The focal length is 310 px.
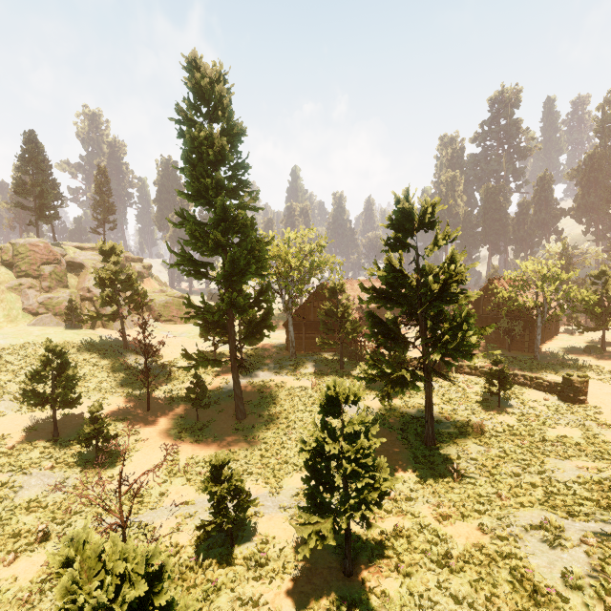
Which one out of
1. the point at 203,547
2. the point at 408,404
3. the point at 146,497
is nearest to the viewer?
the point at 203,547

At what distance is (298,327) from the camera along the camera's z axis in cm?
3675

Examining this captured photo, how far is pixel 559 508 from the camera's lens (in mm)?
11336

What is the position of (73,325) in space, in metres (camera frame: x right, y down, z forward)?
(-27.16, 2.30, 35.84)

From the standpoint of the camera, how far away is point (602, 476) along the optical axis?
40.9 feet

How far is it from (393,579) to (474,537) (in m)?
3.48

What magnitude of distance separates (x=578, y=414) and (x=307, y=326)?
24544 mm

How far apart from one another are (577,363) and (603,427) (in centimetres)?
1447

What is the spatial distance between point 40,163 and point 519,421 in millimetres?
63378

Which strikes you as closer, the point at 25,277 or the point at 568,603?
the point at 568,603

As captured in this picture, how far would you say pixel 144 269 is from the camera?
200 ft

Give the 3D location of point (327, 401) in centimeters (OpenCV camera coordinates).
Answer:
(68, 293, 932)

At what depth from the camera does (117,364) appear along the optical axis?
29.8 meters

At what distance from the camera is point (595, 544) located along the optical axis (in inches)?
361

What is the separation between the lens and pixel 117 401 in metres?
25.0

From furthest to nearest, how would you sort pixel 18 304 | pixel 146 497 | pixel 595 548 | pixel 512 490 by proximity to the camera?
pixel 18 304 → pixel 146 497 → pixel 512 490 → pixel 595 548

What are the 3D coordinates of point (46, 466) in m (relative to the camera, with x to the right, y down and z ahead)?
(-13.99, 8.68, 16.48)

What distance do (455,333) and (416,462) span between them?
23.9 ft

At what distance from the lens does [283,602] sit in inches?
349

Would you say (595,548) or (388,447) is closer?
(595,548)

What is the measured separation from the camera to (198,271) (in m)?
22.0

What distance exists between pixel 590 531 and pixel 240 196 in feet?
81.9

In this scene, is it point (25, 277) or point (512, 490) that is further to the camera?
point (25, 277)
